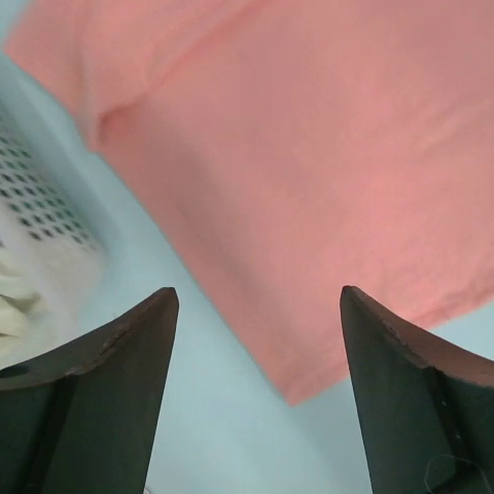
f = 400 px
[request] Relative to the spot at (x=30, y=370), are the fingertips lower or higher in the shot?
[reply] higher
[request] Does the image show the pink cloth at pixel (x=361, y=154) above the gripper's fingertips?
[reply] yes
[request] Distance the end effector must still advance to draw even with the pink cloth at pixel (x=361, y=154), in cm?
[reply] 14 centimeters
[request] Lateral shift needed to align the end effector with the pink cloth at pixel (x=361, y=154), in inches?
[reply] 3 inches right
